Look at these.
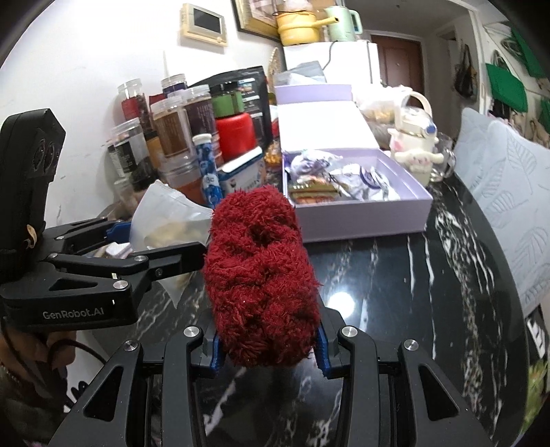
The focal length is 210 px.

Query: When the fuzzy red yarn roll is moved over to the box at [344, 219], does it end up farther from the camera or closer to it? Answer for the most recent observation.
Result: farther
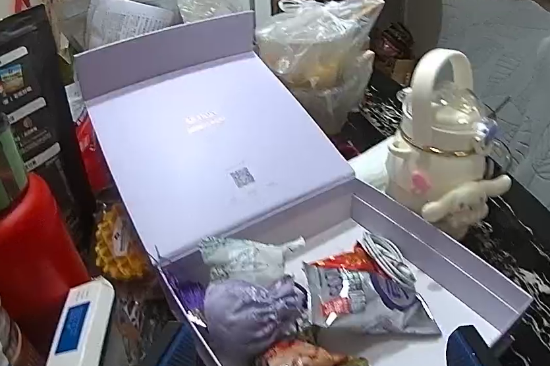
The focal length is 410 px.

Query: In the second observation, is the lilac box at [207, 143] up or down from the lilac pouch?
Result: up
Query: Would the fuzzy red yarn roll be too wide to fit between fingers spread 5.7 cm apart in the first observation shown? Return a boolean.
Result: false
